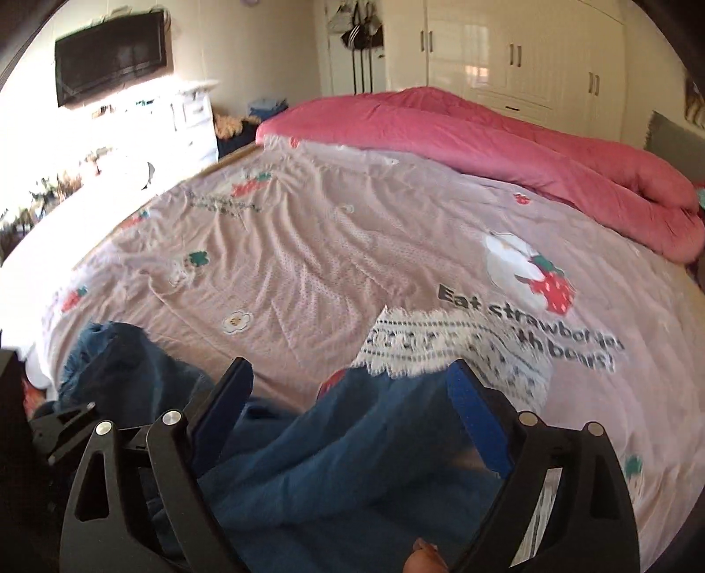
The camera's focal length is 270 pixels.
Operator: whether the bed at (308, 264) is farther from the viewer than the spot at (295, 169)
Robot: No.
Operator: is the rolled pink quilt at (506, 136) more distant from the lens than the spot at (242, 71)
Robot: No.
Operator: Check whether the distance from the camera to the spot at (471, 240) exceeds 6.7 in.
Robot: Yes.
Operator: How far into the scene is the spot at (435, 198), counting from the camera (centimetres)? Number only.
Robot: 43.1
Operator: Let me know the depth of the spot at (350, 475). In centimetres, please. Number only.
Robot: 13.6
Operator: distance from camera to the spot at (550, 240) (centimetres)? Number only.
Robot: 33.9
